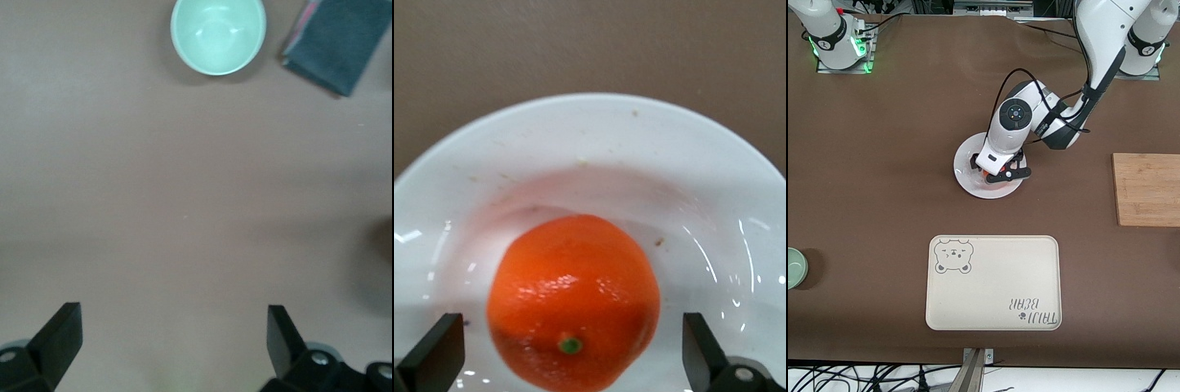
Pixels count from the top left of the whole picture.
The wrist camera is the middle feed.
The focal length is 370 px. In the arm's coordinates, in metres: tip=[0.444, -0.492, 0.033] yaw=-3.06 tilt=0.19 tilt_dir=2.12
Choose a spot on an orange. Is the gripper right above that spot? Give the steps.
Orange: at (574, 303)
Going straight down, the gripper lands at: (573, 320)
Error right in the picture ≈ 0.001 m
Error up in the picture ≈ 0.022 m
Picture right, in the arm's axes = (cos(yaw), sin(yaw)) = (cos(-3.06), sin(-3.06)) = (-0.997, -0.082)
Picture up, in the arm's axes = (-sin(yaw), cos(yaw)) = (0.082, -0.997)
Move = error right · picture right + error up · picture up = 0.001 · (-0.997, -0.082) + 0.022 · (0.082, -0.997) = (0.001, -0.022) m
Goal = tip + move = (0.444, -0.492) + (0.001, -0.022) = (0.445, -0.514) m
Length of the move = √(0.001² + (-0.022)²) = 0.022 m
Lined up (within 0.02 m)? 0.022 ≥ 0.02, so no
